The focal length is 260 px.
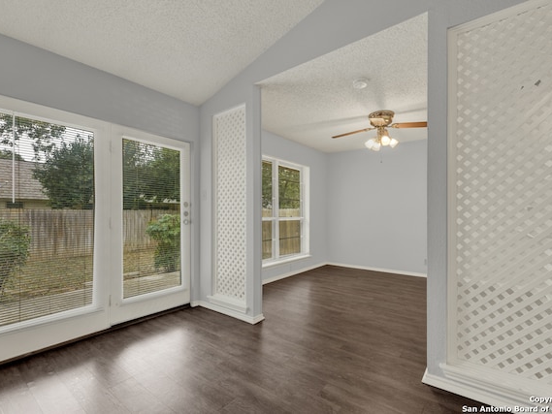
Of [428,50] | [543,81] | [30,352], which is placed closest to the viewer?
[543,81]

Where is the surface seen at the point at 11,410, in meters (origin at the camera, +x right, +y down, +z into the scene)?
(-1.59, 1.23, 1.64)

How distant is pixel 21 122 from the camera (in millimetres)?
2269

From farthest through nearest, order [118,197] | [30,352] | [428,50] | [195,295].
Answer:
1. [195,295]
2. [118,197]
3. [30,352]
4. [428,50]

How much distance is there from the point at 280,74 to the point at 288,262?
3.41 metres

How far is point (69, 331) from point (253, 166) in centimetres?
232

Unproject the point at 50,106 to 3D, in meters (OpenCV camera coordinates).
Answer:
(-1.96, -0.88, 2.37)

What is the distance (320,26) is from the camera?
2325 millimetres

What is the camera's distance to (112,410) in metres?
1.62

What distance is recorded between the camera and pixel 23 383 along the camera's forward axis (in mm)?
1901

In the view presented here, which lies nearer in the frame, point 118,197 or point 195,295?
point 118,197

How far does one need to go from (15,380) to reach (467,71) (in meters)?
3.82

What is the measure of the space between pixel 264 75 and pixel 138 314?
9.61ft

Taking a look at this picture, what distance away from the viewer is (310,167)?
5.72 meters

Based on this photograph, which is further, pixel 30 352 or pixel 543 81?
pixel 30 352

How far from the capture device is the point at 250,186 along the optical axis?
294 centimetres

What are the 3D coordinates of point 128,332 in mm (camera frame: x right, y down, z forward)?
(-1483, 1262, 2712)

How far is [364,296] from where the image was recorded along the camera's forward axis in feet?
12.4

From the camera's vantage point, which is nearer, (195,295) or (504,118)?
(504,118)

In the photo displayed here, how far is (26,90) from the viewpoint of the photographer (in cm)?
226

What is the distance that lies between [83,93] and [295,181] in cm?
380

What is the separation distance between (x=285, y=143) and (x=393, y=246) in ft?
9.76

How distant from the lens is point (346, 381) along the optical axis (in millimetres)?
1851
